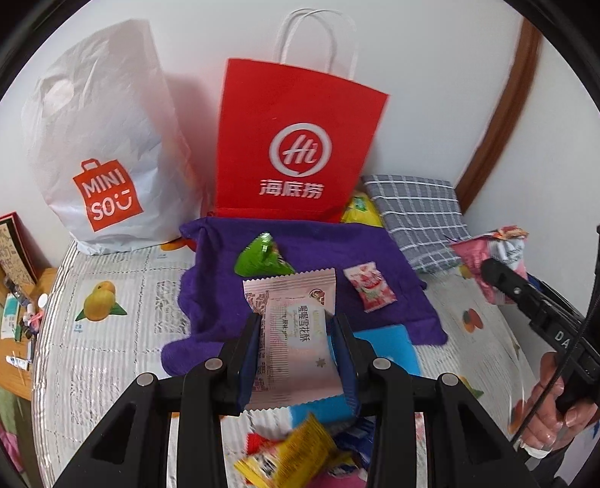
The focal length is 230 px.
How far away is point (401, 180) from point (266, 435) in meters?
0.540

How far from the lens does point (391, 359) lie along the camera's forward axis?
20.6 centimetres

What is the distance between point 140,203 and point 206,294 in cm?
14.8

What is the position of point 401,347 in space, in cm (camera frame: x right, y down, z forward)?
(11.2, 11.1, 22.0)

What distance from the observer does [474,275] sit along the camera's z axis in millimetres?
153

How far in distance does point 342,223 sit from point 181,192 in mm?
271

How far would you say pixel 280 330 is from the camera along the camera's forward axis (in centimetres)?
11.0

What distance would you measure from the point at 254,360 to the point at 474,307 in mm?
500

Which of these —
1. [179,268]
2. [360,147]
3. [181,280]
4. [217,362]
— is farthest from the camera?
[360,147]

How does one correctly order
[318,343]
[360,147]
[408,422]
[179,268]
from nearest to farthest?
1. [408,422]
2. [318,343]
3. [179,268]
4. [360,147]

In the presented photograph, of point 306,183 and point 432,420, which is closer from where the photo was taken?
point 432,420

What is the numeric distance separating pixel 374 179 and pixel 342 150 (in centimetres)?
17.4

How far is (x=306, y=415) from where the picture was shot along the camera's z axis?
155mm

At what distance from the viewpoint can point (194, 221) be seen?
31.9 cm

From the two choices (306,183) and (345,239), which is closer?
(306,183)

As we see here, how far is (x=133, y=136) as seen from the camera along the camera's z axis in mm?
186

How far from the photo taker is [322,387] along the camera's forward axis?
0.093 meters

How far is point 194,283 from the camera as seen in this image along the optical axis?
0.249 m

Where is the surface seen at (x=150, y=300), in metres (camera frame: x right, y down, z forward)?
(-0.193, 0.070, 0.250)

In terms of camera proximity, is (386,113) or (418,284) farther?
(386,113)

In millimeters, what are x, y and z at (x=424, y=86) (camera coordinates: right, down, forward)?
(265, -342, 362)

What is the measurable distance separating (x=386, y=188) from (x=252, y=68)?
0.364 metres

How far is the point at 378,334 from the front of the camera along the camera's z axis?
22.9 centimetres
